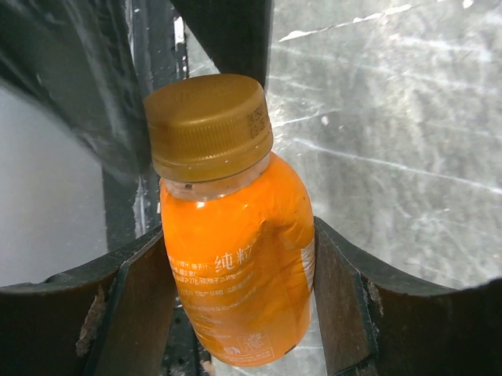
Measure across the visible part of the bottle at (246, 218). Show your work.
Physical size ≈ 5.2 cm
Edge pixels: (163, 230), (310, 209)
Size in the image = √((310 - 163)² + (230 - 209)²) = 148 px
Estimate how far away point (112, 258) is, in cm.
9.3
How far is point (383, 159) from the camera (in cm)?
26.0
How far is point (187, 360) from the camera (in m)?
0.306
